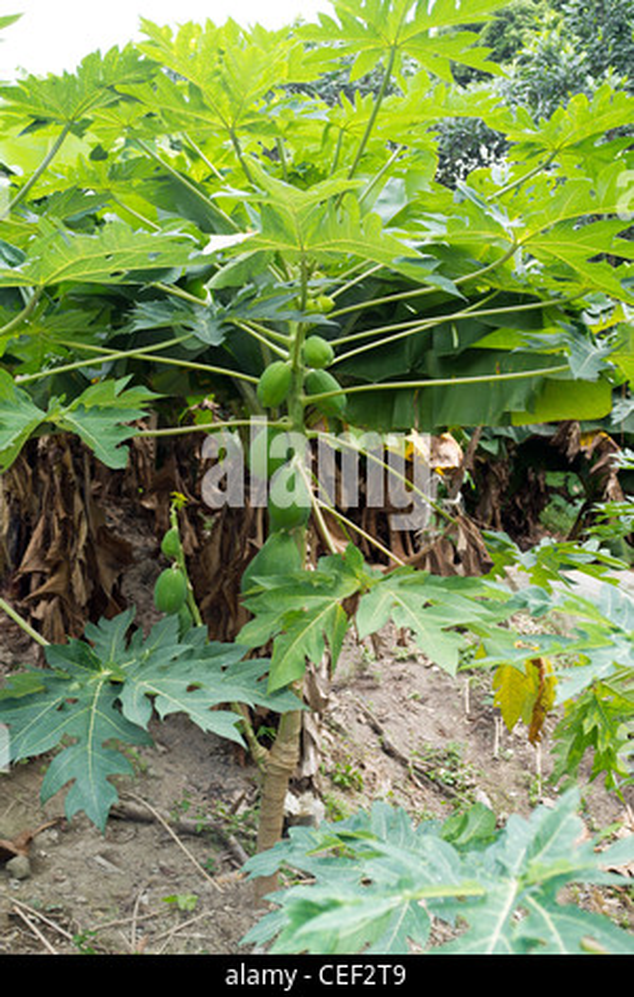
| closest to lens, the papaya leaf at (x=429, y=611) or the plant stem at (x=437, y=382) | The papaya leaf. |
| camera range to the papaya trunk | 231 cm. |
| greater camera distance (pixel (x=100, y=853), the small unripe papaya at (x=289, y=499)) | Pixel (x=100, y=853). |
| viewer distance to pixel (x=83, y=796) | 192 cm. |
